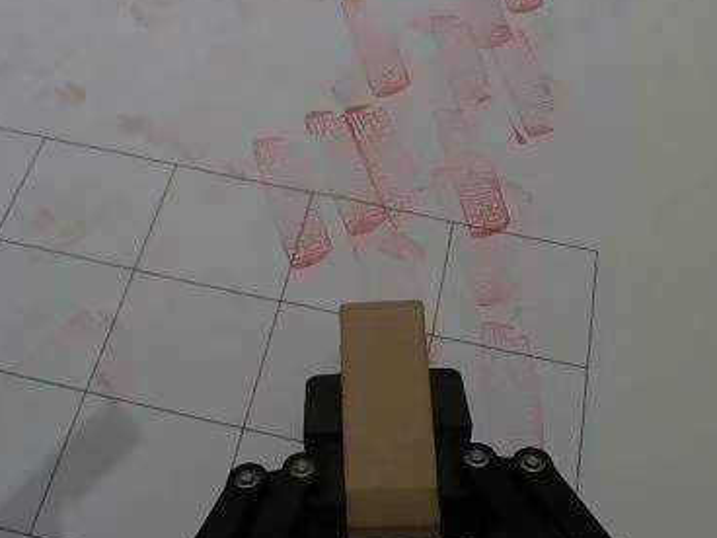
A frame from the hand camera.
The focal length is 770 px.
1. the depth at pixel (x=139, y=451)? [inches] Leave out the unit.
6.5
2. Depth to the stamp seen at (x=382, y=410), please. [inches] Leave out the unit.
6.1
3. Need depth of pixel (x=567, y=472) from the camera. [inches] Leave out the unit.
6.5
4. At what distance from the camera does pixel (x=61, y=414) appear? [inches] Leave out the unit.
6.6
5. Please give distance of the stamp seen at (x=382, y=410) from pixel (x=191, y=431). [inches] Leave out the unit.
1.7
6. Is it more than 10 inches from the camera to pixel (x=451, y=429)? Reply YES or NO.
NO
